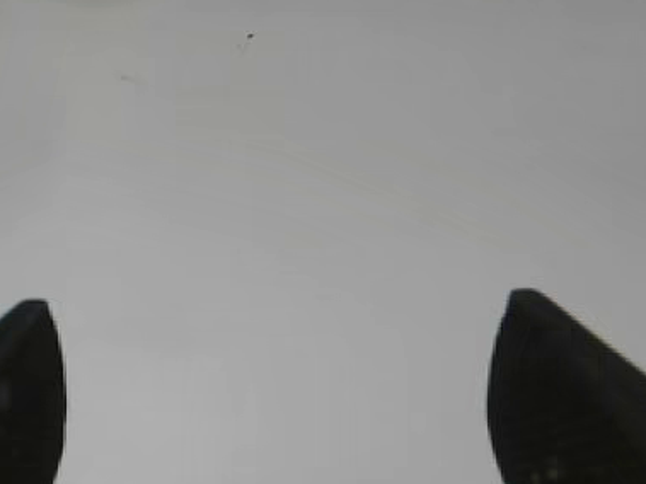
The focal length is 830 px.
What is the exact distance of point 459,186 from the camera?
16.14 inches

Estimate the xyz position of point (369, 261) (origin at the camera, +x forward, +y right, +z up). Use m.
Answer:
(0.389, 0.021, -0.009)

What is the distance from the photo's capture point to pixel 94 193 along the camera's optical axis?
417 millimetres

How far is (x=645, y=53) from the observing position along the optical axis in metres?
0.45

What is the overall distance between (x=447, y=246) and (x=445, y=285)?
0.83 inches

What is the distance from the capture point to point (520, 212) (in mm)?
401

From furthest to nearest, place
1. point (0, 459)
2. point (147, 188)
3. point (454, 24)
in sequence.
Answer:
point (454, 24)
point (147, 188)
point (0, 459)

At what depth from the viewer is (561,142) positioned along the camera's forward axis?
0.42 meters

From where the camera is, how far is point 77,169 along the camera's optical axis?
42.5cm

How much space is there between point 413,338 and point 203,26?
0.755 feet

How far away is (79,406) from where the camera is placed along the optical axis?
35.5 centimetres

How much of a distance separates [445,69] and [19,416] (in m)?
0.39

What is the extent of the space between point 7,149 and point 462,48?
0.829 feet

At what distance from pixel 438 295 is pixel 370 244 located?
4.0 cm

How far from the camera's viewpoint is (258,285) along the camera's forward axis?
1.260 feet

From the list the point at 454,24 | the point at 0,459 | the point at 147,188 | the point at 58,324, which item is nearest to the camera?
the point at 0,459

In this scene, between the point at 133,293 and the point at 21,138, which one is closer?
the point at 133,293

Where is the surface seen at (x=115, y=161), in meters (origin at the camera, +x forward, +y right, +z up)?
(0.428, -0.108, 0.042)

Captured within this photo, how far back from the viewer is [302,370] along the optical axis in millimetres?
361

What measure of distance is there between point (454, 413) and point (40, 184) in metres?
0.23

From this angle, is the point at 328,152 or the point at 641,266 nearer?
the point at 641,266

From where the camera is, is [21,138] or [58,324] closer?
[58,324]

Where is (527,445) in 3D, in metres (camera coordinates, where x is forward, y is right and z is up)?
(0.112, 0.026, -0.026)
